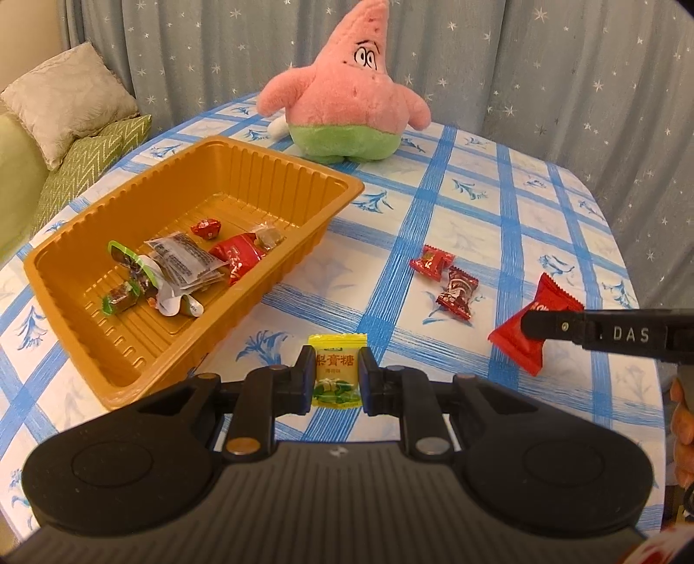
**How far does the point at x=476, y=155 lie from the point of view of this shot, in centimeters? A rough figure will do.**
About 52 centimeters

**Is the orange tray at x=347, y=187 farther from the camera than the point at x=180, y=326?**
Yep

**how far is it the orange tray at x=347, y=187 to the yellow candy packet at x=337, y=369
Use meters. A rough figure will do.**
About 0.19 meters

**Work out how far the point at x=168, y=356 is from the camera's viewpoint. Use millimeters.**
About 155 millimeters

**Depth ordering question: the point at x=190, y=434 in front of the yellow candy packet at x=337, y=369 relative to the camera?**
Yep

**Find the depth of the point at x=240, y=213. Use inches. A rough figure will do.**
About 14 inches

